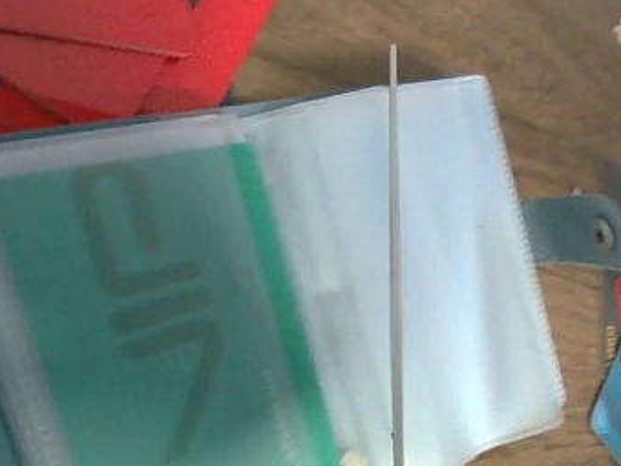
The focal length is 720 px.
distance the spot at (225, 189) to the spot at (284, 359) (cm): 3.7
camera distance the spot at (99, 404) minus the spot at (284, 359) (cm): -2.3
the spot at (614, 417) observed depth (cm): 24.5
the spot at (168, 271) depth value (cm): 13.9
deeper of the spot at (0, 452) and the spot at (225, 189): spot at (225, 189)
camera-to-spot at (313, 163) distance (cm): 16.3
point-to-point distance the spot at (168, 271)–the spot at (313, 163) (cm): 4.3
